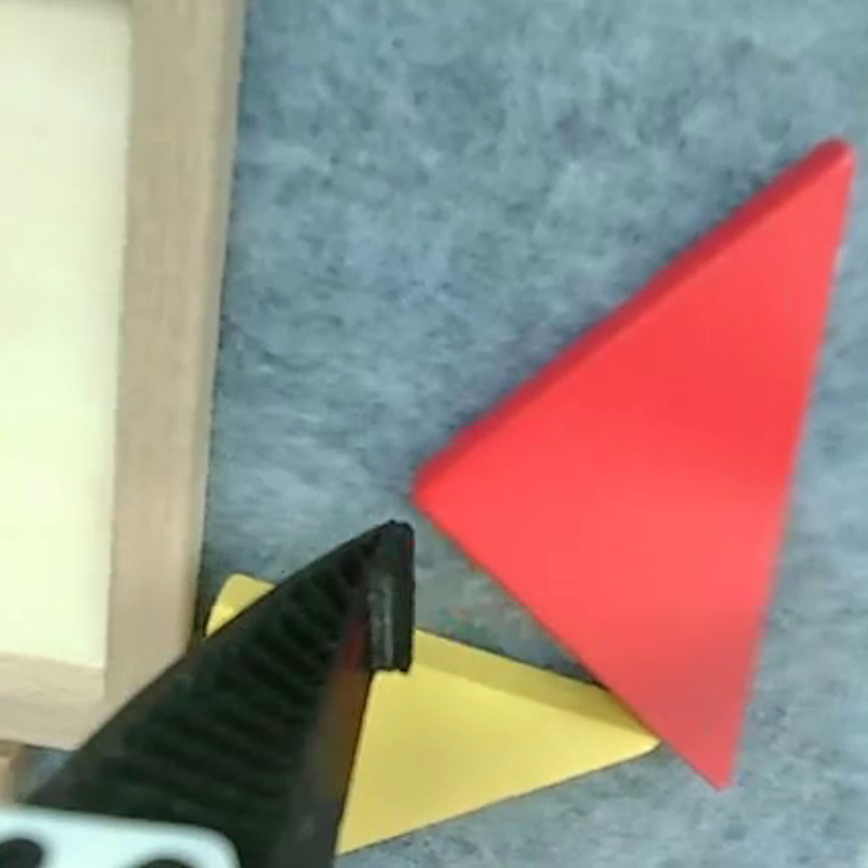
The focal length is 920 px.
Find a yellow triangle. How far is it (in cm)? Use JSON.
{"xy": [478, 729], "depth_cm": 13.6}
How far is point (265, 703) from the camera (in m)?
0.089
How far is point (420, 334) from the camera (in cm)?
12.2
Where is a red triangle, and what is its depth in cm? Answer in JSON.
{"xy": [619, 490], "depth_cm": 12.0}
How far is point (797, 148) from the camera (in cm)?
11.1
